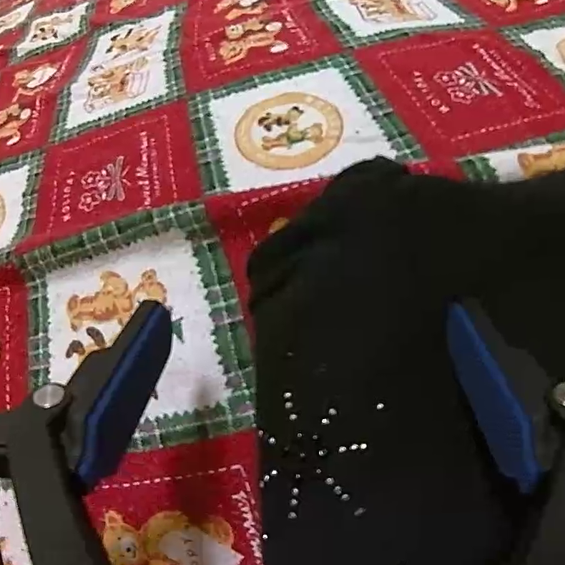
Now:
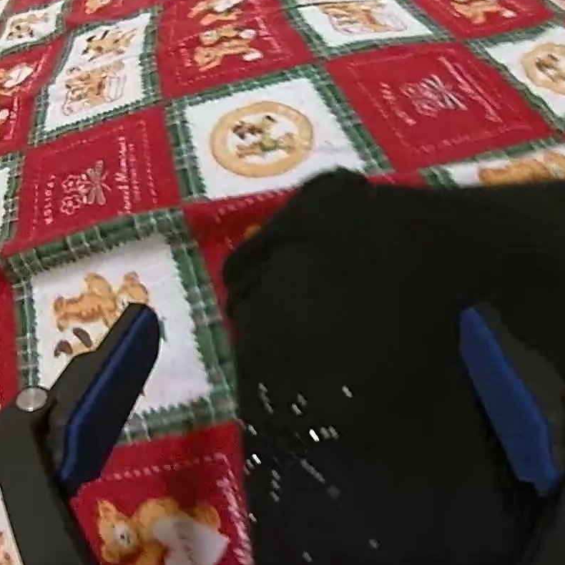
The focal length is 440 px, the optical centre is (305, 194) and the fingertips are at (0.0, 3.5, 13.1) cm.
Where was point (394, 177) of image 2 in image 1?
[428, 166]
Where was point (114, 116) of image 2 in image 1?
[136, 111]
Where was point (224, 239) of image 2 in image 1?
[247, 233]
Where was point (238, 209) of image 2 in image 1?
[262, 202]
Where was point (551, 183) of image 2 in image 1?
out of view
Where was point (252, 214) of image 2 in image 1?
[277, 206]
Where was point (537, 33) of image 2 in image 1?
out of view
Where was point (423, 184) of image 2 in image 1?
[459, 172]
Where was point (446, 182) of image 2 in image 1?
[484, 169]
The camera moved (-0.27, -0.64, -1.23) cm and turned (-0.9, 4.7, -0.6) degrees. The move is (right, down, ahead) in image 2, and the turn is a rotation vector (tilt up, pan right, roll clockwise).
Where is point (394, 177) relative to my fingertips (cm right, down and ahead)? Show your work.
In image 1: (428, 166)
Lens distortion: too large to triangulate
Estimated depth ≈ 18.3 cm
Right of the camera = (x - centre x) × depth / focal length = (394 - 305) × 18.3 / 440 = 3.7 cm
Down from the camera = (y - centre y) × depth / focal length = (177 - 194) × 18.3 / 440 = -0.7 cm
Offset = (right, down, depth) - fingertips = (3.7, -0.7, 18.3) - (0.0, 3.5, 13.1) = (3.7, -4.2, 5.2) cm
Would the fingertips close on that exact spot? no
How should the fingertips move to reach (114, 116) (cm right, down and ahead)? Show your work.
In image 1: (136, 111)
Lens distortion: too large to triangulate
Estimated depth ≈ 24.2 cm
Right of the camera ≈ -11.4 cm
Down from the camera ≈ -4.6 cm
Offset = (right, down, depth) - fingertips = (-11.4, -4.6, 24.2) - (0.0, 3.5, 13.1) = (-11.4, -8.1, 11.1) cm
Would the fingertips close on that exact spot? no
